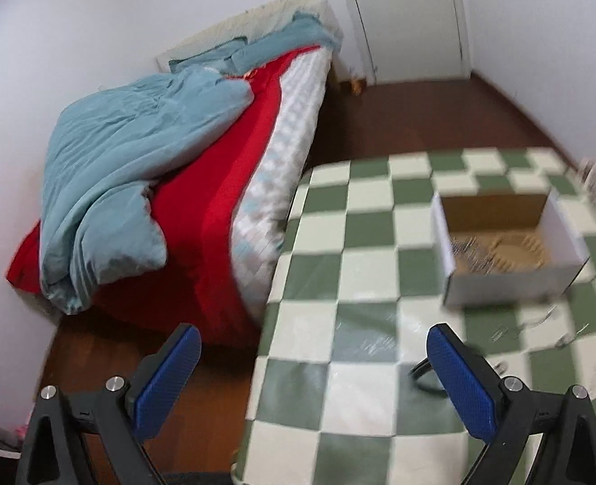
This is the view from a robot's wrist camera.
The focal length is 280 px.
Give me the depth of the green-and-white checked table at (355, 280). Measure in inches.
13.8 inches
How far does the white cardboard box at (512, 272) lie from the point of view of this shot, in inches?
8.5 inches
I want to know how far the blue quilt at (129, 173) is from the camera. Measure in inches.
20.3 inches
In this picture, how far from the camera is the spot at (336, 394), in inches?
10.3 inches
distance camera the spot at (271, 177)
Measure in inches.
22.2 inches
Can you measure the white cardboard box at (512, 272) to the blue quilt at (129, 173), in inches?
26.9 inches
between the spot at (470, 328) and the spot at (494, 138) which is further from camera
the spot at (494, 138)
Of the spot at (280, 29) and the spot at (94, 350), which has the smaller depth?
the spot at (94, 350)
